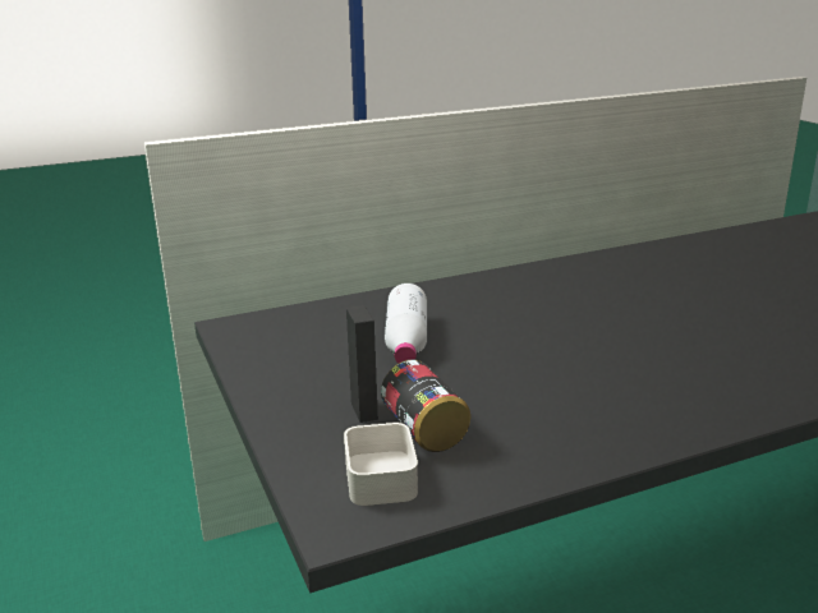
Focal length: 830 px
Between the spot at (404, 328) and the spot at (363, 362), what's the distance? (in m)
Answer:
0.173
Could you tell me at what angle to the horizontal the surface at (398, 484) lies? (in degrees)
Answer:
90
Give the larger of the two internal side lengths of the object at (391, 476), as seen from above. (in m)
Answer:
0.092
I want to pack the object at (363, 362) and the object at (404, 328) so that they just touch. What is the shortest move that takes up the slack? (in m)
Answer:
0.077
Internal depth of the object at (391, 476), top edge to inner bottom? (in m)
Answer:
0.038
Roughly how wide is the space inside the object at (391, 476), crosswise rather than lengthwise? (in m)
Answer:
0.070
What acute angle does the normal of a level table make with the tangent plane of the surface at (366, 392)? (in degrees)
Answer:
1
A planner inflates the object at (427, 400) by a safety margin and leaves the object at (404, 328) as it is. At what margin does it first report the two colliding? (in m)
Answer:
0.081
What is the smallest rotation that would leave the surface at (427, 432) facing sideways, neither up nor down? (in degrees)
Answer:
0
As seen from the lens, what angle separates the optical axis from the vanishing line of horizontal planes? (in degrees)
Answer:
24
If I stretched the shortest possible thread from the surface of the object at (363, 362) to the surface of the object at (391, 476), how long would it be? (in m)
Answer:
0.071
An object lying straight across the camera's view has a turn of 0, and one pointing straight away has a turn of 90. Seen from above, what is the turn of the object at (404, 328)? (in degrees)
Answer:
89
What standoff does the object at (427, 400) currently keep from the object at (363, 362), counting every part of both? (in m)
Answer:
0.006
